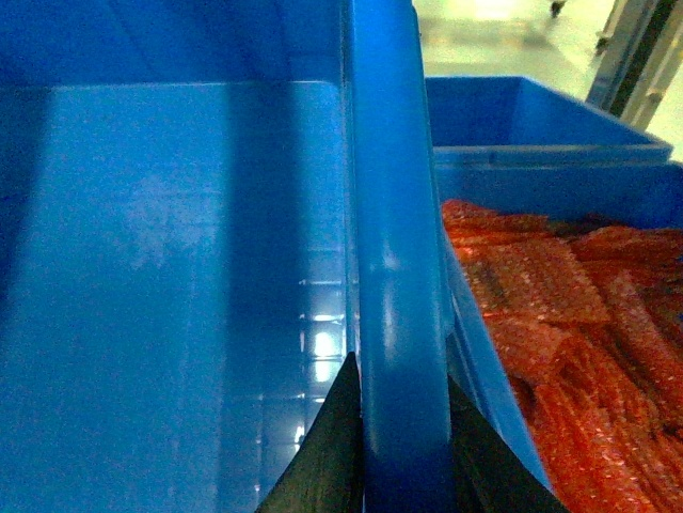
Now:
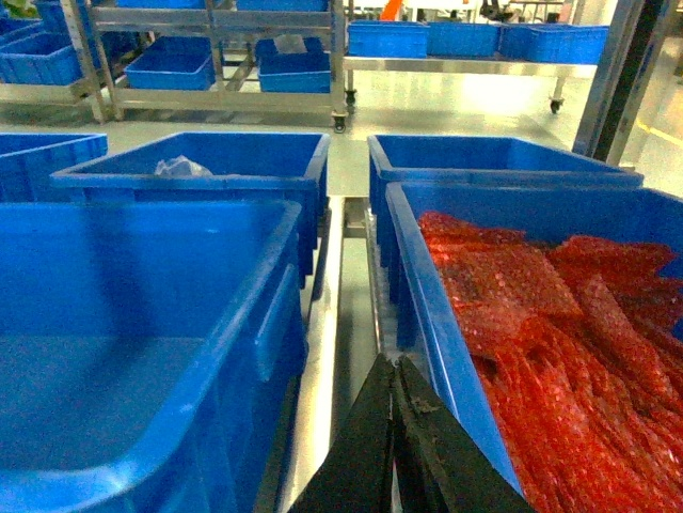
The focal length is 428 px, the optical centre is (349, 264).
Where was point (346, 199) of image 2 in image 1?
hidden
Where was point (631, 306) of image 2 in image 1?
[652, 298]
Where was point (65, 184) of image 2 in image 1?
hidden
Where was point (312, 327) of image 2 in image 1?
hidden
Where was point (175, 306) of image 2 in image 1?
hidden
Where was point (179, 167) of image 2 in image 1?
hidden
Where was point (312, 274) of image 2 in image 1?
hidden
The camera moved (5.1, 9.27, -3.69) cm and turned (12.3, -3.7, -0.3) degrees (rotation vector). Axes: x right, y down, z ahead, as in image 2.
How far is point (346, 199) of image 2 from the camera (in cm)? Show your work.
Match in image 1: hidden, so can't triangulate
Depth by eye ≈ 101.5 cm
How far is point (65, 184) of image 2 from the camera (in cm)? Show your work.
Match in image 1: hidden, so can't triangulate
Depth by eye ≈ 55.3 cm
